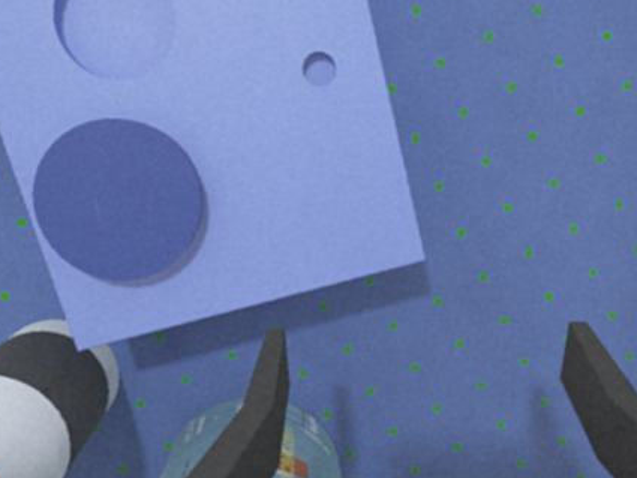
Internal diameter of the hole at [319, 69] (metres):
0.011
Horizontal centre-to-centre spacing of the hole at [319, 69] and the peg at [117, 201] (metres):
0.074
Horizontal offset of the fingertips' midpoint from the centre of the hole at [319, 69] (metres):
0.078
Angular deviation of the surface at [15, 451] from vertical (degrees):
28
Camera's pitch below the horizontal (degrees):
81
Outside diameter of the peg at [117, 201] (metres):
0.049
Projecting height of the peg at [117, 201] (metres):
0.008
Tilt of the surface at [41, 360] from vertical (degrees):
0
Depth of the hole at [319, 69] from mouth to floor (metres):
0.005
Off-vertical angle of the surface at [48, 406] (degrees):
0
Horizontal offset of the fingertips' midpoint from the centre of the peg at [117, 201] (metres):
0.092
